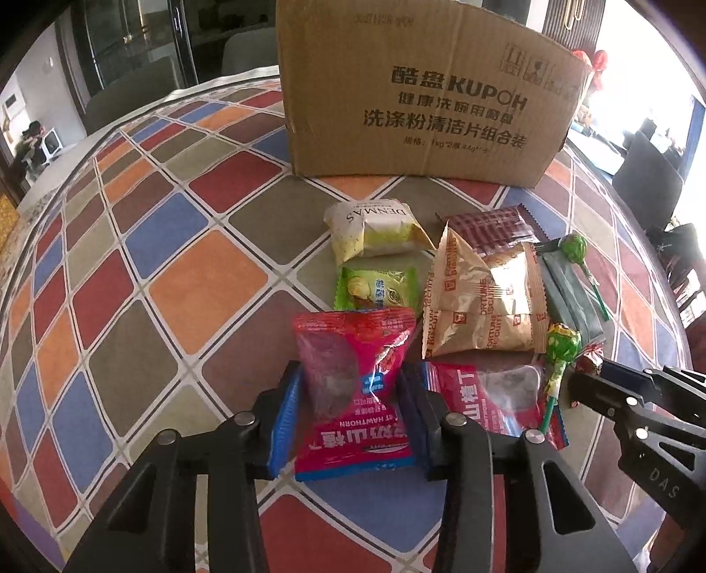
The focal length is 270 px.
Input: ok so the pink hawthorn packet at pixel 353,388 and the small green packet at pixel 377,289, which one is further away from the camera in this shot
Output: The small green packet.
Input: What's the camera depth reading for pixel 158,427? Roughly is fine.
Output: About 108 mm.
Input: Which object has the greater depth, pixel 381,344 or the cardboard box at pixel 424,93?
Output: The cardboard box at pixel 424,93.
Input: How far is pixel 411,110 from me, looking through this camera? Roughly is fine.
Output: About 143 mm.
